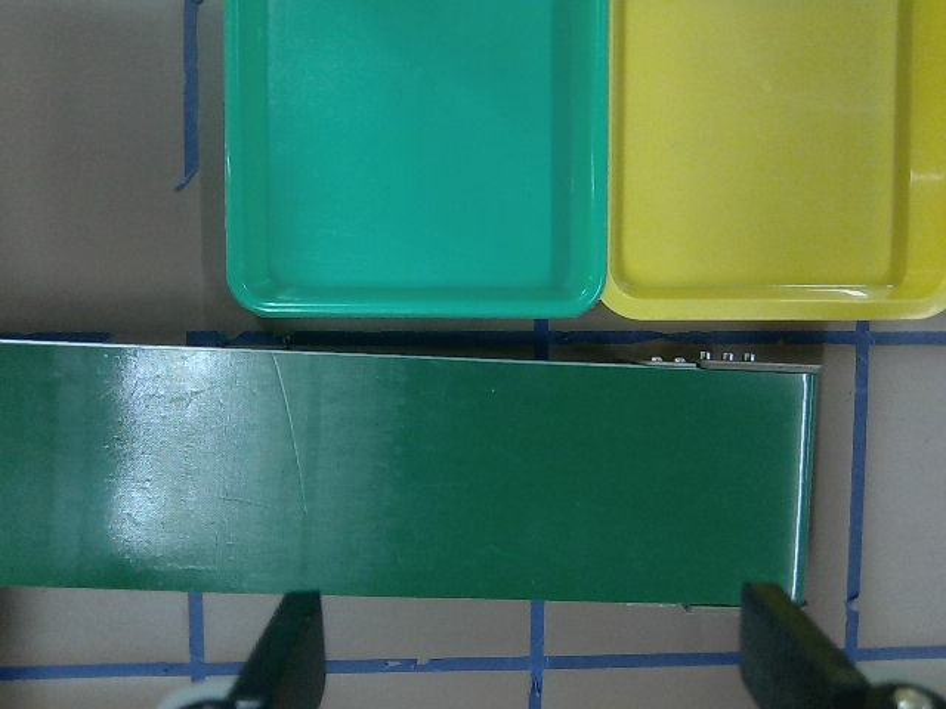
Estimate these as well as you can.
- What's the fingertip-to-target distance if the target is the green tray at pixel 419,141? A rough figure will do.
- About 0.38 m
